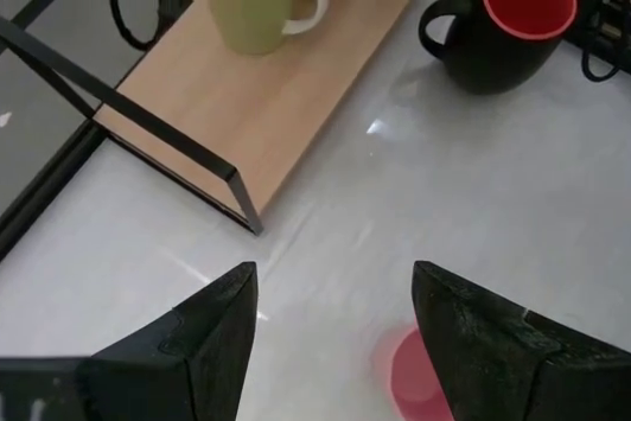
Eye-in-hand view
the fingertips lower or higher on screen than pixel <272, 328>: higher
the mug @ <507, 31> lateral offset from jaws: 17cm right
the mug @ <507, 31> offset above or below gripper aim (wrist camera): 10cm up
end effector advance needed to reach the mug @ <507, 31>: 28cm
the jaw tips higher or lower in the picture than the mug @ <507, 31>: lower
